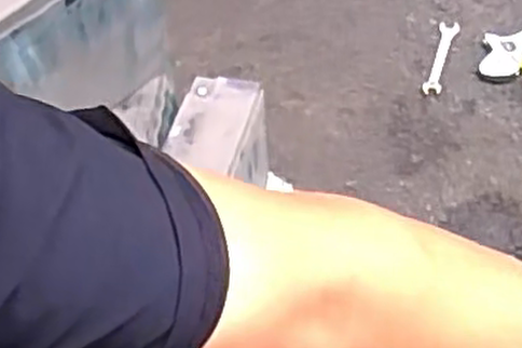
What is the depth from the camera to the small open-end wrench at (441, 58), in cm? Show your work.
Edge pixels: (453, 23), (433, 94)
Physical size across the line of sight ≈ 10.2 cm
Apparent size = √((453 - 433)² + (94 - 23)²) = 74 px
Focal length ≈ 820 px
Depth = focal length × physical size / apparent size = 820 × 10.2 / 74 = 113.0 cm
